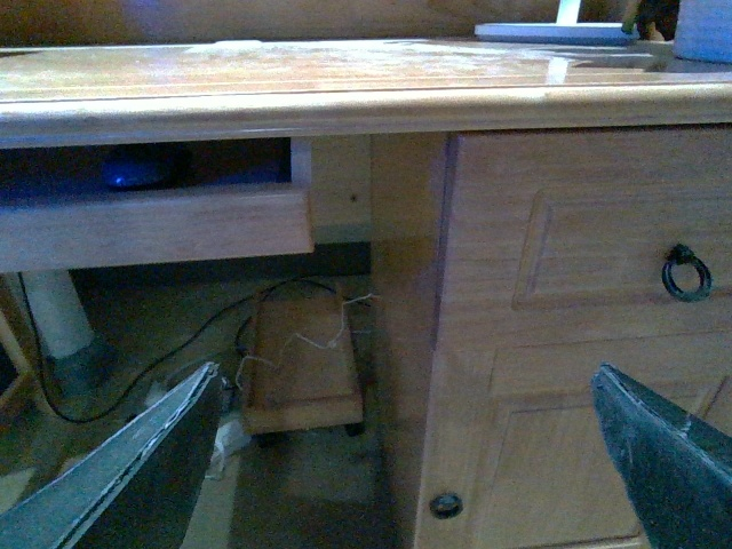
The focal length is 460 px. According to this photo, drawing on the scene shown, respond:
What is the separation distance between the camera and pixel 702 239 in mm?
376

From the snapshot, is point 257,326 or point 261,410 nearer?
point 261,410

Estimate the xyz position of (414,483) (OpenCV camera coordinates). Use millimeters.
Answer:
(61, 257, 572)

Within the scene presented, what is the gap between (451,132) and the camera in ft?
1.051

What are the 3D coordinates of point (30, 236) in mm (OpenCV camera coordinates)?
(-229, -30, 307)

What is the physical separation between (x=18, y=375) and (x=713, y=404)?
50.21 inches

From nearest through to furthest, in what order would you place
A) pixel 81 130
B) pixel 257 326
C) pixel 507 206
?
pixel 81 130
pixel 507 206
pixel 257 326

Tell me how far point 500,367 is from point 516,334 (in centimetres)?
4.2

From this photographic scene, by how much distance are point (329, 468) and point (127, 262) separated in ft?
2.354

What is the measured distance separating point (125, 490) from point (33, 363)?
1.214 m

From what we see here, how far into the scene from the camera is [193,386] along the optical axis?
8.8 cm

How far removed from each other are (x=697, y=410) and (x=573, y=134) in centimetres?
38.3

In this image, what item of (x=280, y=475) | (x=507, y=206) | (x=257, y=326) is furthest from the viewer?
(x=257, y=326)

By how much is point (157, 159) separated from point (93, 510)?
0.293 metres

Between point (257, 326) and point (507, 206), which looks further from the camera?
point (257, 326)

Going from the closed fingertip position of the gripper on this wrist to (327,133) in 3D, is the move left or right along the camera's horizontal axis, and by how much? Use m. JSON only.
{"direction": "left", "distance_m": 0.033}

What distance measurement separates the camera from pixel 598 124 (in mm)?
308

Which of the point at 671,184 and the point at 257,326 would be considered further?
the point at 257,326

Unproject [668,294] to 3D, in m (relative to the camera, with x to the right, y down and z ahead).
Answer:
(0.271, 0.013, 0.405)

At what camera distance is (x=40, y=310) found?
999 millimetres

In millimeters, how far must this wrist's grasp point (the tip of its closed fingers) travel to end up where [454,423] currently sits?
408

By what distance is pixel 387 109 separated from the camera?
0.290 meters

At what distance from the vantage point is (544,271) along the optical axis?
37.9cm

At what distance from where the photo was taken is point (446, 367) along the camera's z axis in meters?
0.432

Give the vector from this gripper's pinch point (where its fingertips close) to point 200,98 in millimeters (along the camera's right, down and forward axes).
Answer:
(-110, -134, 178)

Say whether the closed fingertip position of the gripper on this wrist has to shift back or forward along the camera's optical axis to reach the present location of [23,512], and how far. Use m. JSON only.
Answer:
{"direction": "back", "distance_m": 0.040}

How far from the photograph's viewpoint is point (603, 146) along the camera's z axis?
0.324m
